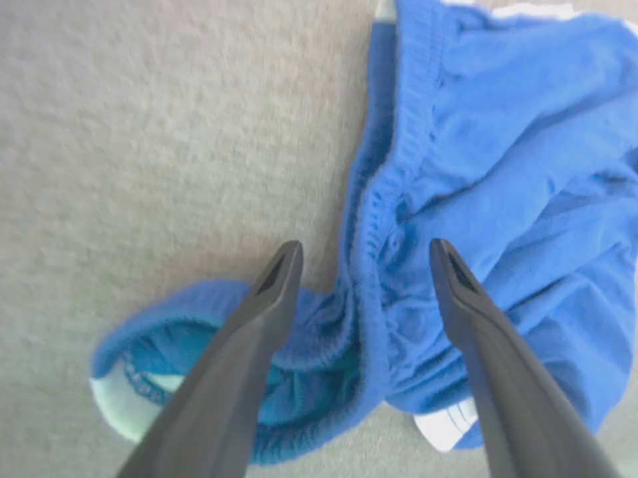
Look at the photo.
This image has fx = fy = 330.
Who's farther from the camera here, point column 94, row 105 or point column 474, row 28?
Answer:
Point column 474, row 28 lies farther out.
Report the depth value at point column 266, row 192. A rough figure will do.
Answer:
I'd estimate 12 centimetres.
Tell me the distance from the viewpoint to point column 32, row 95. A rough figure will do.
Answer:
Estimated at 10 centimetres.
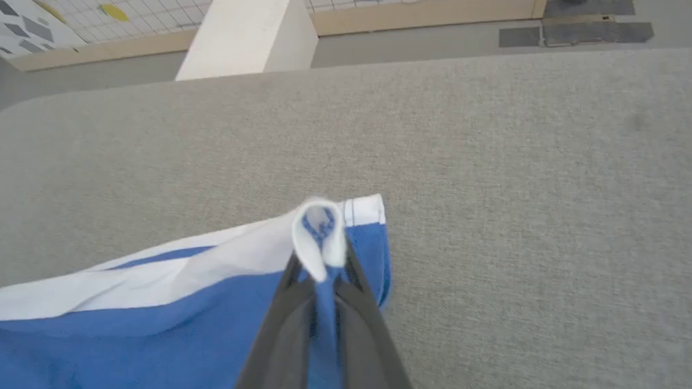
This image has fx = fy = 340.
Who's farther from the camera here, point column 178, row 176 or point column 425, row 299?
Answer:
Point column 178, row 176 lies farther out.
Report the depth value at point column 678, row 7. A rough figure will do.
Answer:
I'd estimate 63 centimetres.
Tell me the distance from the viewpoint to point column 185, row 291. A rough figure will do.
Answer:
Estimated at 17 centimetres.
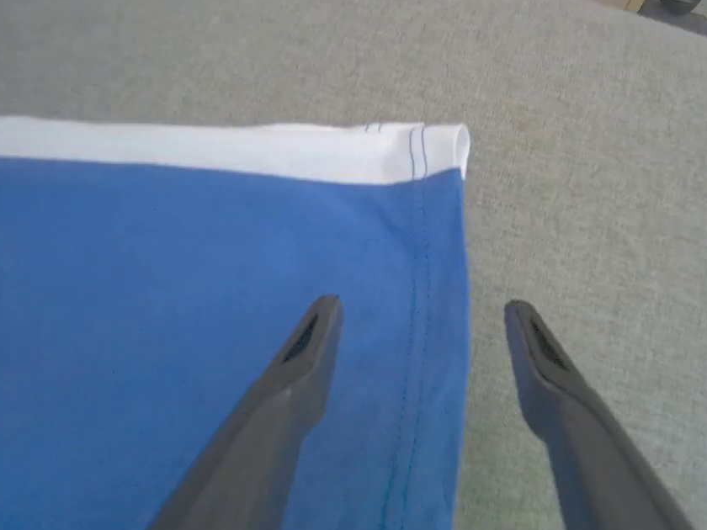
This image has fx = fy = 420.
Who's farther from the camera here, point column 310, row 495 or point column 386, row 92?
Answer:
Point column 386, row 92 lies farther out.
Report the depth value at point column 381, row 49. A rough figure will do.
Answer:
I'd estimate 18 centimetres.
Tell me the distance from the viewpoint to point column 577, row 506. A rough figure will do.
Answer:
Estimated at 6 centimetres.
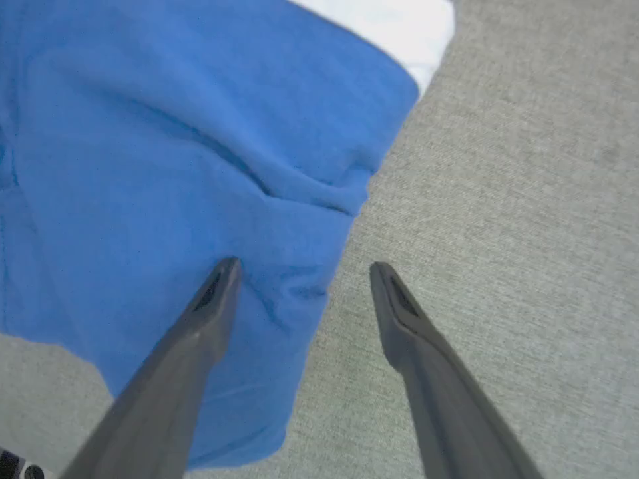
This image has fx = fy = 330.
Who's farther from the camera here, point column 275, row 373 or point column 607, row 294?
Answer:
Point column 607, row 294 lies farther out.
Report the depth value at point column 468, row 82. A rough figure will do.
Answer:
I'd estimate 14 centimetres.
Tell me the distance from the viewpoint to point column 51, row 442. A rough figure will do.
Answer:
Estimated at 13 centimetres.
